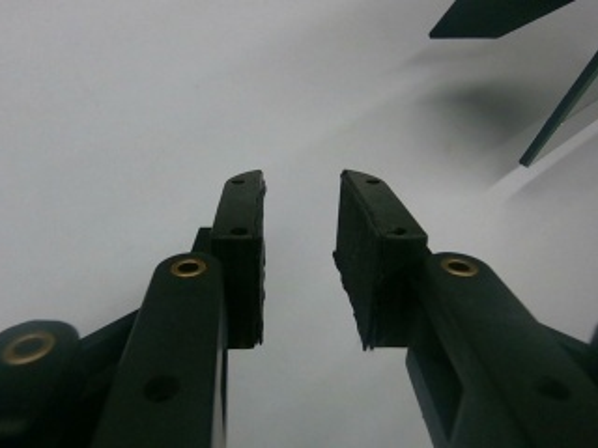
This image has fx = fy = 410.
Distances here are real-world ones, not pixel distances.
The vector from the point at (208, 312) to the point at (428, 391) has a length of 4.2cm.
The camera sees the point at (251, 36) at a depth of 27.2cm.
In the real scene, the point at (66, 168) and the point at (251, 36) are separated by 15.0cm, point to point.
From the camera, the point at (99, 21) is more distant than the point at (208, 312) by 19.8cm.
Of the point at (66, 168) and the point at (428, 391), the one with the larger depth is the point at (66, 168).
